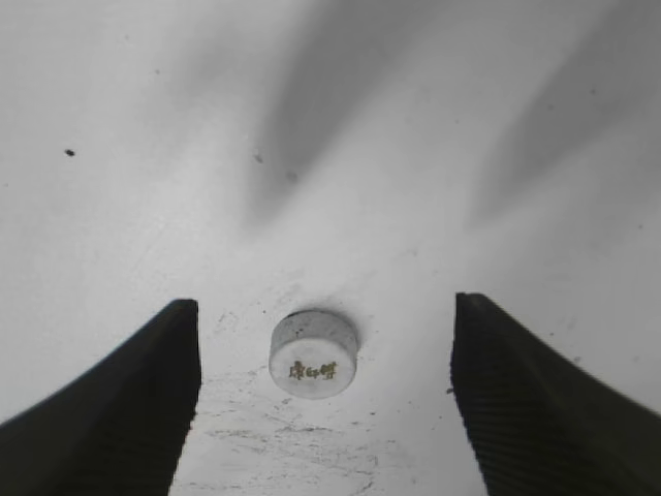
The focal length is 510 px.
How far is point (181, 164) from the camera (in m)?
0.14
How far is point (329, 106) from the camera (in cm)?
13.2
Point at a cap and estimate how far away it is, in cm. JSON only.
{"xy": [315, 354], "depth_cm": 16.3}
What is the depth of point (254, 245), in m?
0.16
